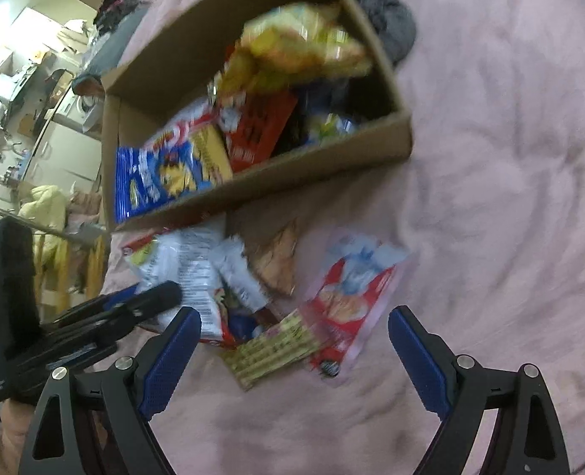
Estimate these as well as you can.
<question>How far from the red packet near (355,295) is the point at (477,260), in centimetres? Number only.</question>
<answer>8.5</answer>
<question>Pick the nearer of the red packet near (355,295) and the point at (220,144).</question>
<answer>red packet near (355,295)</answer>
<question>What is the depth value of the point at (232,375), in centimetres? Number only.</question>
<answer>19.5</answer>
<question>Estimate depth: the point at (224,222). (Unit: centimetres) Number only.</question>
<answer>20.9</answer>
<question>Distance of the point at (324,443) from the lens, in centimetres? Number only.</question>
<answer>14.1</answer>
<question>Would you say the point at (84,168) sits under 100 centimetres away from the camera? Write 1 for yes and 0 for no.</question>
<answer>0</answer>
